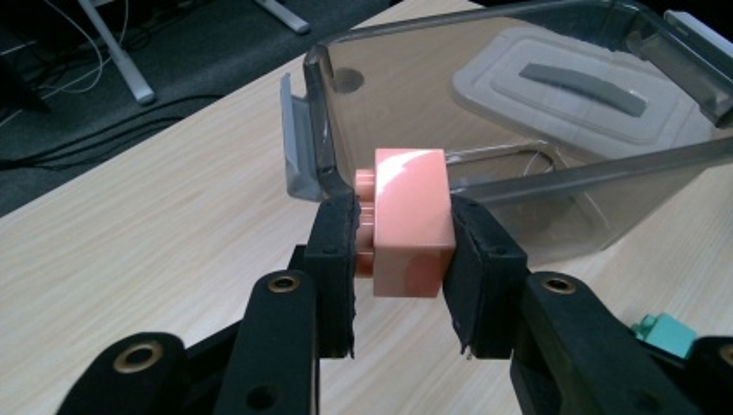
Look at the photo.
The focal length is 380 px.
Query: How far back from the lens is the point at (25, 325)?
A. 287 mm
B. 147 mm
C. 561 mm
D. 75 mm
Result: A. 287 mm
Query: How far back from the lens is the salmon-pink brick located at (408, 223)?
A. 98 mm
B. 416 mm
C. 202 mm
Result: A. 98 mm
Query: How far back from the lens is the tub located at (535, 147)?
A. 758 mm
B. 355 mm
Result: B. 355 mm
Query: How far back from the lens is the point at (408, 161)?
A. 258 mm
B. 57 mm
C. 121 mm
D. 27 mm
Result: C. 121 mm
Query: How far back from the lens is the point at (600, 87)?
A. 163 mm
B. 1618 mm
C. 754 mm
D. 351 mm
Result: D. 351 mm
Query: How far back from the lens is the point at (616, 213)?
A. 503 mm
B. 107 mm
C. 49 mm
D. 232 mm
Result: D. 232 mm
